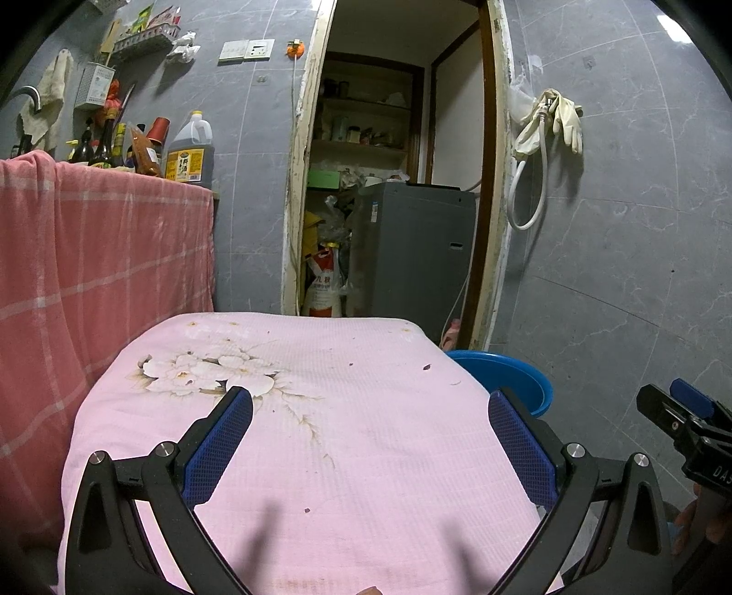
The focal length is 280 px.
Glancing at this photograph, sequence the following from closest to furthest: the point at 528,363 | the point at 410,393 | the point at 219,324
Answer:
the point at 410,393
the point at 219,324
the point at 528,363

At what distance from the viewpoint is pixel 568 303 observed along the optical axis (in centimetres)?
73.6

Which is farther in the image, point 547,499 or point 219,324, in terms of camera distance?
point 219,324

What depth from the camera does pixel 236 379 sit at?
26.4 cm

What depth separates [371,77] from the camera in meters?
1.707

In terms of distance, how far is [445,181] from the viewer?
1642mm

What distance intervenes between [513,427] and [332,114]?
7.498 ft

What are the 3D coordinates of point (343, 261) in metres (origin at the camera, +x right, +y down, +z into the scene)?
(-0.153, -0.308, 1.816)

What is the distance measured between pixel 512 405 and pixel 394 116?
7.743 ft

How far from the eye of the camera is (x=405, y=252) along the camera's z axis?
1247 millimetres

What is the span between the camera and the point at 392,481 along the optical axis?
172 mm

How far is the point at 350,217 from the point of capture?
169.8 centimetres

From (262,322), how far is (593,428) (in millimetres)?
923

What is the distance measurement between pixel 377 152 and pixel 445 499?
223.0 centimetres

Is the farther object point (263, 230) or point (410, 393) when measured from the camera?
point (263, 230)

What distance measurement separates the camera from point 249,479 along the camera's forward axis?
0.153 metres

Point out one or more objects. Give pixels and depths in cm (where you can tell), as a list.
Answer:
- hose (544, 162): 70.4 cm
- grey appliance (412, 247): 125.0 cm
- pink flowered cloth (320, 411): 23.2 cm
- red checked cloth (91, 256)
- oil jug (190, 150): 55.5 cm

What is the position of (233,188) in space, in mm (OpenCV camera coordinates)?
(-387, -345, 692)
